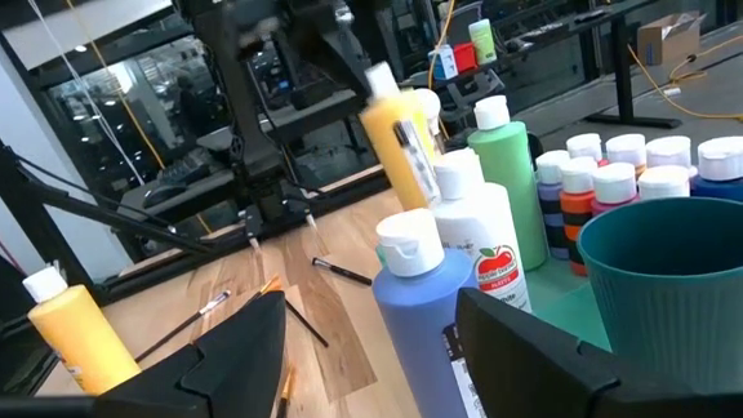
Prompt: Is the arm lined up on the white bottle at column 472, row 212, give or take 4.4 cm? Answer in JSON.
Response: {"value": false}

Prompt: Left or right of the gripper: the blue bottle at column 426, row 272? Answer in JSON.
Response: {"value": "right"}

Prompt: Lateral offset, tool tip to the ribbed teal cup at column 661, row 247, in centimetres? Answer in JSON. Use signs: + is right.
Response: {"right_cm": 18.2}

